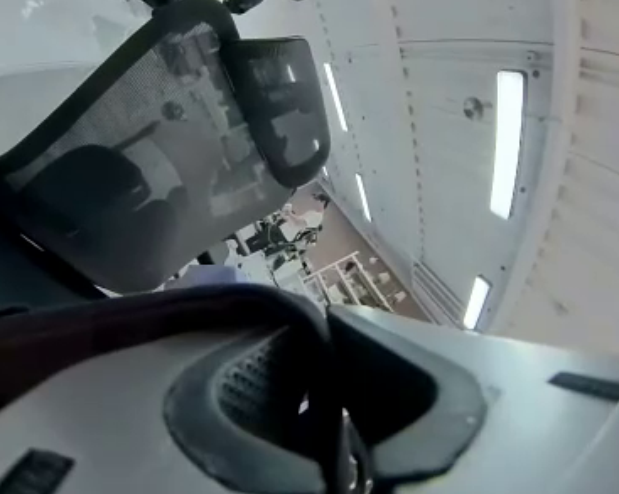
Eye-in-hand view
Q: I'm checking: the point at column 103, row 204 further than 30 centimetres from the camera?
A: yes
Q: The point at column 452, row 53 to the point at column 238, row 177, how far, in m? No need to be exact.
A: 2.51 metres
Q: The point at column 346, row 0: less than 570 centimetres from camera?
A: yes
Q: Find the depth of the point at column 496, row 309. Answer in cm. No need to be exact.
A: 312 centimetres
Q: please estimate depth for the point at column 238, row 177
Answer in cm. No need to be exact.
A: 57 centimetres
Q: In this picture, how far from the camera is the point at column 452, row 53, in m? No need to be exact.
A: 1.72 metres
